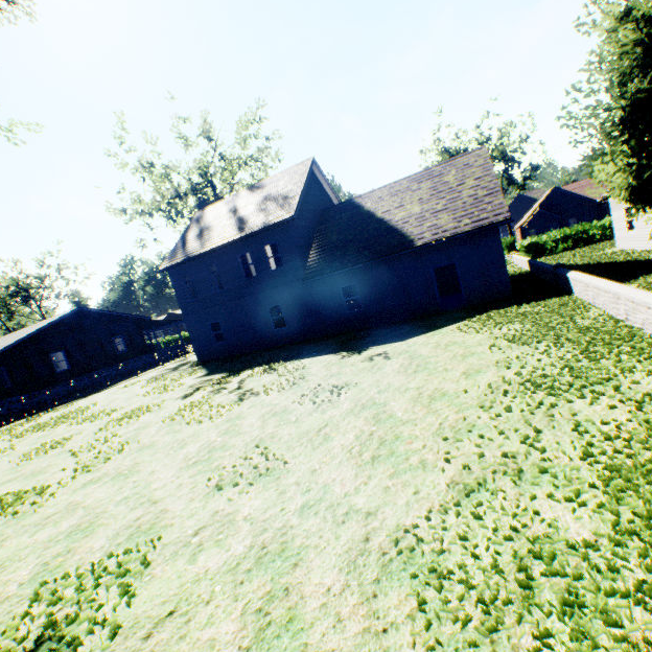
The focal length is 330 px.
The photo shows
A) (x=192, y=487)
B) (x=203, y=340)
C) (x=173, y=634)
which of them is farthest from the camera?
(x=203, y=340)

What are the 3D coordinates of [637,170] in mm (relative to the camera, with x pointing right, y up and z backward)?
(8033, 4005, -8590)

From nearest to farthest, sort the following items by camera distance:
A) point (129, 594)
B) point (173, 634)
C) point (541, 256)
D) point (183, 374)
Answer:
point (173, 634) → point (129, 594) → point (183, 374) → point (541, 256)

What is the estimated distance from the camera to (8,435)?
16.5m

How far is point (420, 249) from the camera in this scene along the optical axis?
52.5ft

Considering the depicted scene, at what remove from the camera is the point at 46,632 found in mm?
3649

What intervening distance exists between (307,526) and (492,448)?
2712 mm

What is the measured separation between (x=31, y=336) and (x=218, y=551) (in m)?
30.1

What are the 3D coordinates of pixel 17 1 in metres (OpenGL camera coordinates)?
(-11.29, 11.88, -12.41)

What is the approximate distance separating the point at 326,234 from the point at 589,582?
19978 millimetres

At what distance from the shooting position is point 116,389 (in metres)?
22.3

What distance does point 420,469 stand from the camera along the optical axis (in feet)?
15.2

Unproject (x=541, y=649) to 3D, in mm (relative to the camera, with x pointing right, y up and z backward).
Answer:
(1483, -2219, -2269)

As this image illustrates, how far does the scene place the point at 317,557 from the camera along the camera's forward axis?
3.62m

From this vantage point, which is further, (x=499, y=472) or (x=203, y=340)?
(x=203, y=340)

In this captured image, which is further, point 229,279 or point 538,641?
point 229,279

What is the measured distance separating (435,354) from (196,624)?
8.20 metres

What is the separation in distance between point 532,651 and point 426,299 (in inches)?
607

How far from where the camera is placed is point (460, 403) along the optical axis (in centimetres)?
625

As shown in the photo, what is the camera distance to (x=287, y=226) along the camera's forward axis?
1894 centimetres

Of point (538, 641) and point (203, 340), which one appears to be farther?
point (203, 340)

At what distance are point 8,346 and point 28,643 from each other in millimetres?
27959

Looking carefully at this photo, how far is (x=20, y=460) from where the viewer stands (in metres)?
11.2
